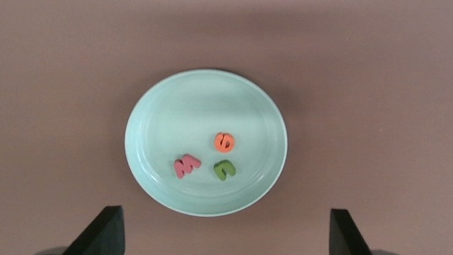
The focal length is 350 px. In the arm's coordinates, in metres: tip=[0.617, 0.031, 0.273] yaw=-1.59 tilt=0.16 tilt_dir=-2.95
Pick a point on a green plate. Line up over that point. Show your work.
Green plate: at (189, 115)
Where the gripper would land: (234, 79)
Gap right in the image ~ -0.058 m
Gap up in the image ~ -0.049 m
Image right, in the arm's axes = (cos(yaw), sin(yaw)) = (cos(-1.59), sin(-1.59)) = (-0.019, -1.000)
Image up, in the arm's axes = (-sin(yaw), cos(yaw)) = (1.000, -0.019)
Move = gap right * image right + gap up * image up = -0.058 * (-0.019, -1.000) + (-0.049) * (1.000, -0.019) = (-0.048, 0.059) m
New position = tip + move = (0.617, 0.031) + (-0.048, 0.059) = (0.569, 0.090) m
Length of the move = sqrt((-0.048)**2 + 0.059**2) = 0.076 m
Lined up already (within 0.02 m)? 0.076 >= 0.02, so no
